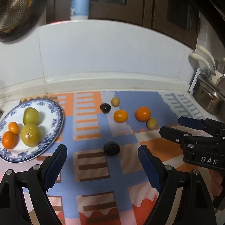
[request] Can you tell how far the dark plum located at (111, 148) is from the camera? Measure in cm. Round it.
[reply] 18 cm.
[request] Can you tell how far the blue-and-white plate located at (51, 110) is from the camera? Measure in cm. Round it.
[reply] 26 cm.
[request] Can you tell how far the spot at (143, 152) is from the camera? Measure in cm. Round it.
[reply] 10 cm.
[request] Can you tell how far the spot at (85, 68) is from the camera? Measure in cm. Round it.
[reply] 33 cm.
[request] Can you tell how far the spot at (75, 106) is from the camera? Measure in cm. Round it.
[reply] 29 cm.
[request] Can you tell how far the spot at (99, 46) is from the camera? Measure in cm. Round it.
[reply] 29 cm.
